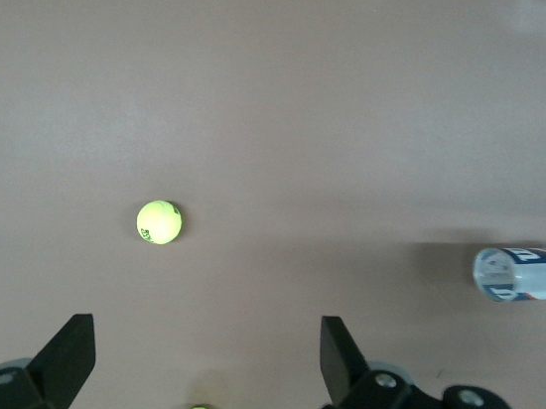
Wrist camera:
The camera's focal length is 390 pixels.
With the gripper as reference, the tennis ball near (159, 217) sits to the left.
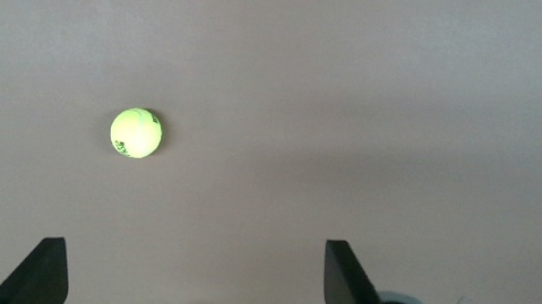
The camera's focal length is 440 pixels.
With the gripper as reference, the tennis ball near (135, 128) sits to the left.
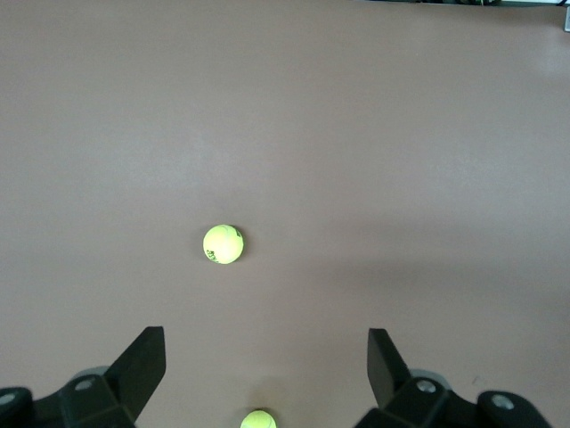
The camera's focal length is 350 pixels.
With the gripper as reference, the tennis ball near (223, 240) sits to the left.
